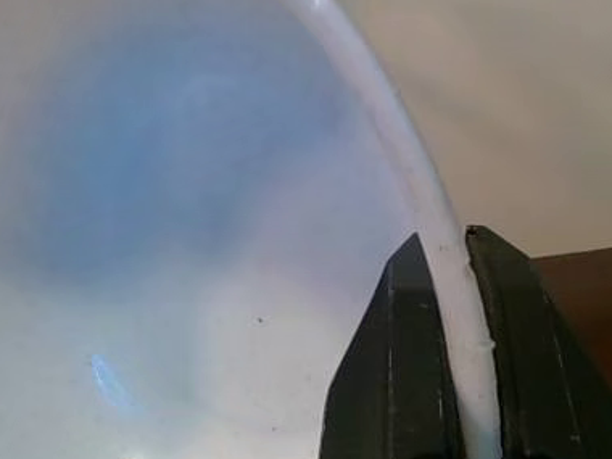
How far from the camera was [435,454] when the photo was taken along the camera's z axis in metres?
0.063

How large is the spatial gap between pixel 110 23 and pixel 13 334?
0.075m

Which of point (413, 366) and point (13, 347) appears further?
point (13, 347)

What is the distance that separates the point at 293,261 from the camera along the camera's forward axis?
0.407 ft

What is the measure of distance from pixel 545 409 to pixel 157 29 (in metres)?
0.087

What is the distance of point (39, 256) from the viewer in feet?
0.491

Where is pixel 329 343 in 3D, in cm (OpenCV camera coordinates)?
(0.5, 2.1, 12.3)

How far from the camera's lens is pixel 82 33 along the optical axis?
4.66 inches

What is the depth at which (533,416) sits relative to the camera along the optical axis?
0.064 m

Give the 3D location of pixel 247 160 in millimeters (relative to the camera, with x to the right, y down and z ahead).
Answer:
(-11, -13, 122)

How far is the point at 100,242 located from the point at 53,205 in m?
0.012

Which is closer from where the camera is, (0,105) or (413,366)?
(413,366)

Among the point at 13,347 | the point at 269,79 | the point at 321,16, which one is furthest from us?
the point at 13,347

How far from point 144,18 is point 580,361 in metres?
0.087

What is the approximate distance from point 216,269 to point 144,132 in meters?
0.031

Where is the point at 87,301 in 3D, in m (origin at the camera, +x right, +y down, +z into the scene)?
(-0.048, 0.016, 0.152)

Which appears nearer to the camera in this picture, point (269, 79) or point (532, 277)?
point (532, 277)

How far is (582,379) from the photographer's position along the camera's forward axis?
68 mm

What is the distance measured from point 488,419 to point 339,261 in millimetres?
51

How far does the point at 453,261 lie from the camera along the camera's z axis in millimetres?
68

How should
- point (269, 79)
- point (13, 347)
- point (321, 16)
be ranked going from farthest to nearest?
point (13, 347) → point (269, 79) → point (321, 16)

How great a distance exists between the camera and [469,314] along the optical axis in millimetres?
69

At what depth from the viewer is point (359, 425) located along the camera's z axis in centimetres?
6.7
